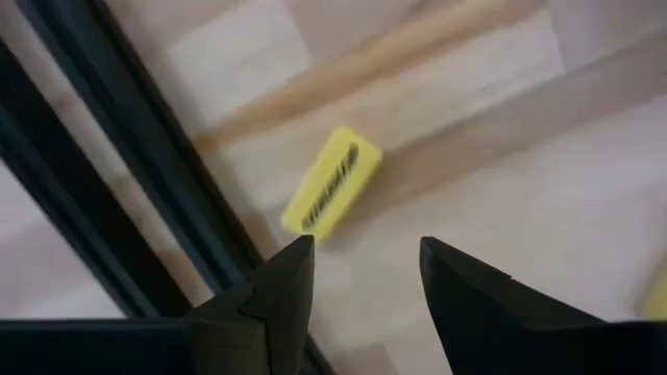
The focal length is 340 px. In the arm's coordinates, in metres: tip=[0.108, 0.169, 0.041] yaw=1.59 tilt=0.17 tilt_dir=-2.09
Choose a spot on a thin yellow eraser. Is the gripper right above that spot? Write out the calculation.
Thin yellow eraser: at (348, 160)
Spot straight below the gripper: (374, 205)
Error right in the picture: about -0.011 m
Error up in the picture: about 0.022 m
Picture right, in the arm's axes = (cos(yaw), sin(yaw)) = (cos(1.59), sin(1.59)) = (-0.019, 1.000)
Picture up, in the arm's axes = (-sin(yaw), cos(yaw)) = (-1.000, -0.019)
Move = error right * picture right + error up * picture up = -0.011 * (-0.019, 1.000) + 0.022 * (-1.000, -0.019) = (-0.022, -0.011) m
Target = tip + move = (0.108, 0.169) + (-0.022, -0.011) = (0.086, 0.158) m
Distance to move = sqrt((-0.022)^2 + (-0.011)^2) = 0.025 m
Lined up (within 0.02 m)? 0.025 >= 0.02, so no
